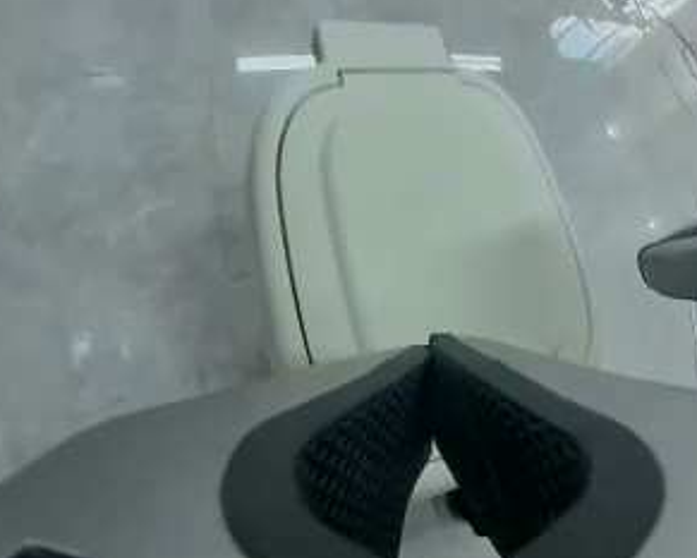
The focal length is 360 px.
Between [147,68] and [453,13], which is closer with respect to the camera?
[147,68]

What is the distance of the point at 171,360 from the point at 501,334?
0.490m

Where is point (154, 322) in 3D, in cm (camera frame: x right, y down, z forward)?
(-28.4, 7.3, 54.0)

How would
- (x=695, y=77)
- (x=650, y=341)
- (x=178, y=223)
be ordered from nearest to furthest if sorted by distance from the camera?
(x=178, y=223) < (x=650, y=341) < (x=695, y=77)

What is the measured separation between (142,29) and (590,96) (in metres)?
1.087

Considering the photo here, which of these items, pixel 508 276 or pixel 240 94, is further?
pixel 240 94

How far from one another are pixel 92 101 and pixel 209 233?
0.332 meters

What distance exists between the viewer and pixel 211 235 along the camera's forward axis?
1.858 ft

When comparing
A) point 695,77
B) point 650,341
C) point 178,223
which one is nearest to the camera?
point 178,223

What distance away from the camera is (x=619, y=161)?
724mm

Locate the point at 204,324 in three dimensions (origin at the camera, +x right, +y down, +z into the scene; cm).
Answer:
(-21.0, 7.2, 55.1)

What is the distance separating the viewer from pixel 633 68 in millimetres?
812

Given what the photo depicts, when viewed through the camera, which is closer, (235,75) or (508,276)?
(508,276)

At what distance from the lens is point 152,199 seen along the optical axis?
1.821 ft

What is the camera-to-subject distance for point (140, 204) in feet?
1.808

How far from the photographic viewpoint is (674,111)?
0.818 metres

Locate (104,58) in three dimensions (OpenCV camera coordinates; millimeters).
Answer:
(-482, -370, 555)

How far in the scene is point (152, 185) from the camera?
557 mm

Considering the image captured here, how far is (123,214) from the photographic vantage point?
0.545 metres

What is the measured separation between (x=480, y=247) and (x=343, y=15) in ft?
2.341

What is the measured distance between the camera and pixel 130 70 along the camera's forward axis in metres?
0.563

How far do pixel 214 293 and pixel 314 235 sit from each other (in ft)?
1.378

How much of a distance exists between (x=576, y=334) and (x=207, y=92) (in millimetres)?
660
